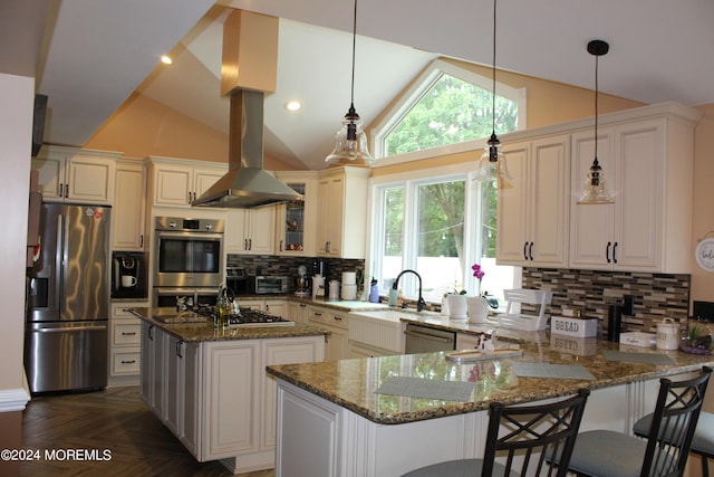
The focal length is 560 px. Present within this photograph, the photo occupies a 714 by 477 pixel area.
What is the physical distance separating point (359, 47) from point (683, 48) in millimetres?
3098

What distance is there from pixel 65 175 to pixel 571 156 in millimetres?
4760

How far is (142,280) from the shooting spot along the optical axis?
623 centimetres

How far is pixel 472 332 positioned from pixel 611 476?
6.00 ft

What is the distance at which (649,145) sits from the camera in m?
3.36

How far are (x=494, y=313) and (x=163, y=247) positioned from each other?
3.54 meters

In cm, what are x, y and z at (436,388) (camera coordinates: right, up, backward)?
(30, -56, -209)

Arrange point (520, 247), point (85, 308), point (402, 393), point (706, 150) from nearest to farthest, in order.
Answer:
point (402, 393) → point (706, 150) → point (520, 247) → point (85, 308)

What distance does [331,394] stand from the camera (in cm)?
196

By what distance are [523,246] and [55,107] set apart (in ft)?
11.4

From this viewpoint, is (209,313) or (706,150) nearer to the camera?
(706,150)

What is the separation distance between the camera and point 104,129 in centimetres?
635

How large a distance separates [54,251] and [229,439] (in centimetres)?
308

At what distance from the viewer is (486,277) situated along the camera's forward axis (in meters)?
4.91

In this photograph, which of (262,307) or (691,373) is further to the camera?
(262,307)

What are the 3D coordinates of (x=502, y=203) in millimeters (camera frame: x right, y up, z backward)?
(1108, 263, -4250)

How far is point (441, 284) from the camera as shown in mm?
5406

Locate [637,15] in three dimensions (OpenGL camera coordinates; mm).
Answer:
(1320, 1050, -2629)

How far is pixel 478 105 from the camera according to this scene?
16.6 ft

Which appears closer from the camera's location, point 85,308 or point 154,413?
point 154,413

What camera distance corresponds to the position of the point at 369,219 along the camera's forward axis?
6.29m

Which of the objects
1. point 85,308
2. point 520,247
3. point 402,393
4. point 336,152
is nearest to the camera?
point 402,393

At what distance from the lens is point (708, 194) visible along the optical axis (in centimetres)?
338
